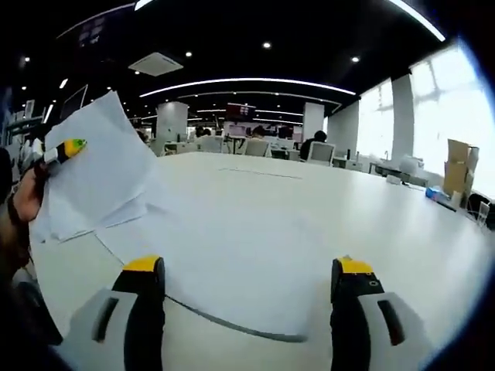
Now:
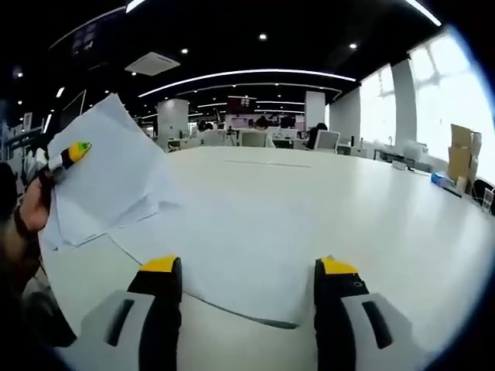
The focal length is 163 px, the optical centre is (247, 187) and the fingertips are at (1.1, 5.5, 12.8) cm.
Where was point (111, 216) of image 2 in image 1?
[100, 215]
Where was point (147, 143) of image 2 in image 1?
[140, 145]
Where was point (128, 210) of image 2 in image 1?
[116, 210]
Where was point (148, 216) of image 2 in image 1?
[136, 218]
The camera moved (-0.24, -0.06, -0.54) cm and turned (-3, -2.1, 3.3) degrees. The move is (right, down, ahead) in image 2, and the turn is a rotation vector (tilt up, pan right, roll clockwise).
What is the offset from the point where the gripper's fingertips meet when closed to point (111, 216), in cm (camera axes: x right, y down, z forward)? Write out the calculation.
Match in image 1: (100, 215)
Lens distortion: too large to triangulate
Depth by eye ≈ 16.0 cm
Right of the camera ≈ -18.3 cm
Down from the camera ≈ 3.9 cm
From the fingertips = (right, down, depth) - fingertips = (-18.3, 3.9, 16.0) - (1.1, 5.5, 12.8) = (-19.4, -1.6, 3.2) cm
Between the fingers? no
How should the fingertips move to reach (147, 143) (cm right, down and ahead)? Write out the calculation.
Match in image 1: (140, 145)
Lens distortion: too large to triangulate
Depth by eye ≈ 24.0 cm
Right of the camera ≈ -17.7 cm
Down from the camera ≈ -7.8 cm
From the fingertips = (right, down, depth) - fingertips = (-17.7, -7.8, 24.0) - (1.1, 5.5, 12.8) = (-18.8, -13.3, 11.2) cm
Between the fingers? no
